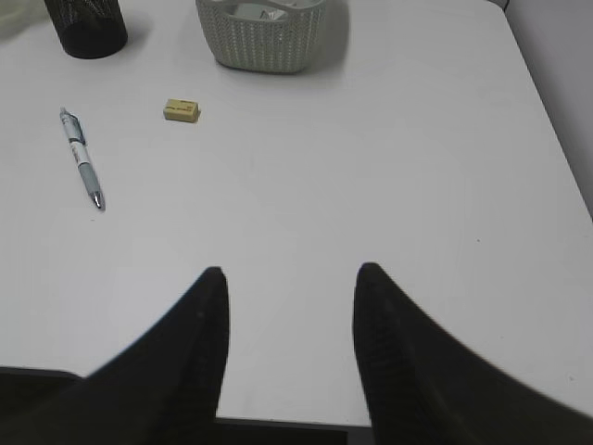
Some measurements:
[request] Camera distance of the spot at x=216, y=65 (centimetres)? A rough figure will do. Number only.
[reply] 54
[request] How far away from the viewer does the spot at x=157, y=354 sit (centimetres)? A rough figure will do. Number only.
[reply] 8
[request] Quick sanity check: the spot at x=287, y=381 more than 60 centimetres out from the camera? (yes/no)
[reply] No
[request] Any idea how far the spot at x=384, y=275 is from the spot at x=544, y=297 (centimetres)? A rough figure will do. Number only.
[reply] 31
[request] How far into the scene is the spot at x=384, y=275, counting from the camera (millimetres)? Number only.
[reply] 112
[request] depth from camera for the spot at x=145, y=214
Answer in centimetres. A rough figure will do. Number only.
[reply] 40
